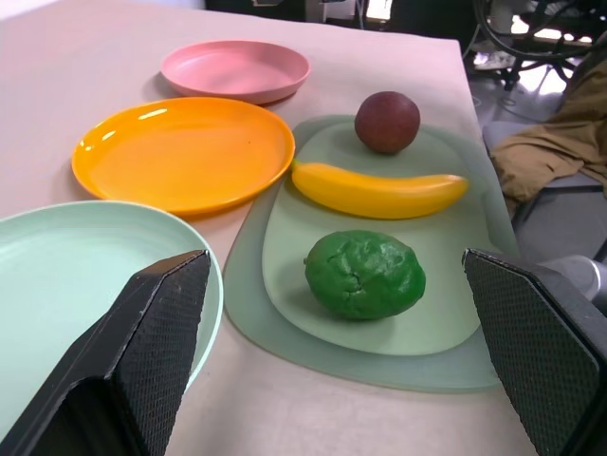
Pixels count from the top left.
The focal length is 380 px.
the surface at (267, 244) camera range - 27 cm
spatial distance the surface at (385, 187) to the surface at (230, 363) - 17 cm
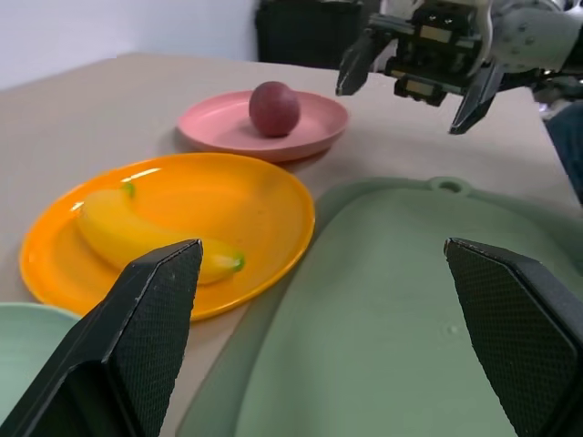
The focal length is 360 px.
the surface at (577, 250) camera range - 25 cm
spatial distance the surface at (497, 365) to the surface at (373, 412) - 9 cm
